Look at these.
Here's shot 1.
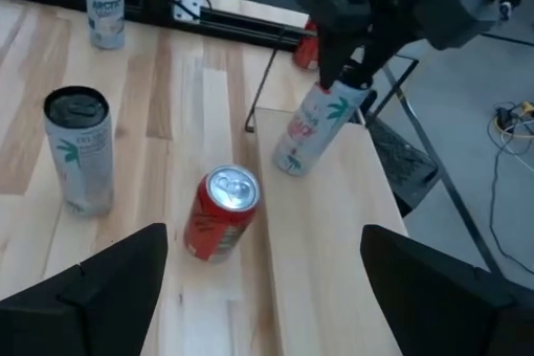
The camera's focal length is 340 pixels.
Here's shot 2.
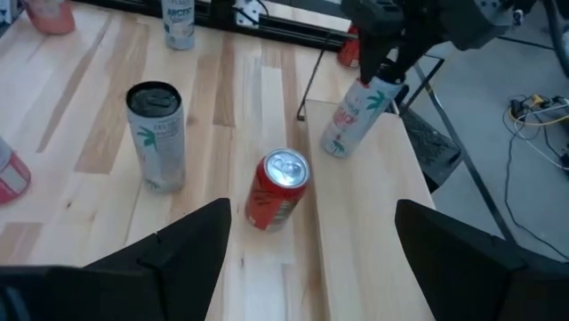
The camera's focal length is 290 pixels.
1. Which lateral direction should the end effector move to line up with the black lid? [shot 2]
left
